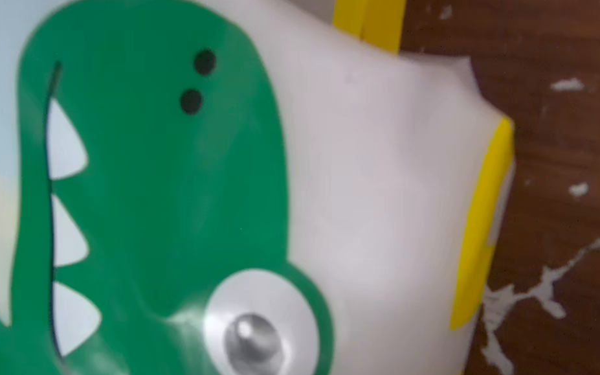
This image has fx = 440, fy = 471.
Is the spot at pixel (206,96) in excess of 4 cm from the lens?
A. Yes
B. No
A. Yes
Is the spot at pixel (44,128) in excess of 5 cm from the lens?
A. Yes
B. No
A. Yes
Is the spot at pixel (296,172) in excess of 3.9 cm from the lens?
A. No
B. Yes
B. Yes
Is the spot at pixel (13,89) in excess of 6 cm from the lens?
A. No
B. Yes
B. Yes
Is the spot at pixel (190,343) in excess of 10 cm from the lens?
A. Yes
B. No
B. No
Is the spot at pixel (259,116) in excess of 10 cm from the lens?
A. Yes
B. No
B. No
